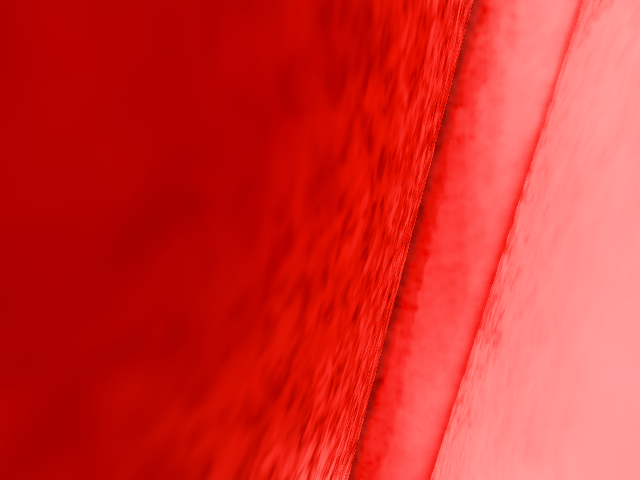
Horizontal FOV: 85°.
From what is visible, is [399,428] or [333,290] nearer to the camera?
[333,290]

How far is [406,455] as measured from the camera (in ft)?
3.593

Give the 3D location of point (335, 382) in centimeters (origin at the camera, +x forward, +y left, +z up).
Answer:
(50.3, -2.3, -20.7)

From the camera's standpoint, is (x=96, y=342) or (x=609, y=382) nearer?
(x=96, y=342)

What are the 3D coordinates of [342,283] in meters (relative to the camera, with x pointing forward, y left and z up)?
(0.387, -0.025, -0.049)

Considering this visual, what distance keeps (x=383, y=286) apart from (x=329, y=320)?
0.364 metres

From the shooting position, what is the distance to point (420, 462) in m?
1.081

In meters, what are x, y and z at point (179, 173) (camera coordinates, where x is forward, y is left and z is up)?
(0.123, 0.050, 0.024)

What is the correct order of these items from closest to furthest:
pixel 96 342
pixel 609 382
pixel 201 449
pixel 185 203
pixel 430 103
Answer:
1. pixel 96 342
2. pixel 185 203
3. pixel 201 449
4. pixel 609 382
5. pixel 430 103

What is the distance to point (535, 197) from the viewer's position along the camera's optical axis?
0.723 meters

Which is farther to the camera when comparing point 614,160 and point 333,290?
point 614,160

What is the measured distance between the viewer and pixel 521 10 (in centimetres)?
85.3

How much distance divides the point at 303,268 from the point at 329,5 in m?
0.168

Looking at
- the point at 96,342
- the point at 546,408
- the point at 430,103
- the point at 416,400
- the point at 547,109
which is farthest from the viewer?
the point at 416,400

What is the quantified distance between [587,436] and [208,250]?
1.116ft

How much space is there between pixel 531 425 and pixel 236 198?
1.470 ft

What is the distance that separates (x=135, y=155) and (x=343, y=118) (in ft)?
0.593

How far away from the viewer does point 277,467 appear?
33.8 centimetres

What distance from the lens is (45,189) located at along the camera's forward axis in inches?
3.33

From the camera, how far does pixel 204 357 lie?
16.8cm

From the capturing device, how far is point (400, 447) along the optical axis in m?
1.099

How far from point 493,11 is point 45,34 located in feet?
3.546

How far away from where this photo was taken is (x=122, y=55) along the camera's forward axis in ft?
0.306
